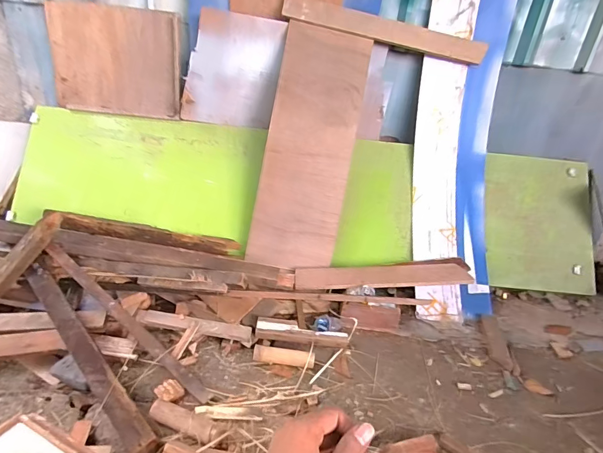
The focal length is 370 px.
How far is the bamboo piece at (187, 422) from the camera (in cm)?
93.4
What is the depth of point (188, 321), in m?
1.216
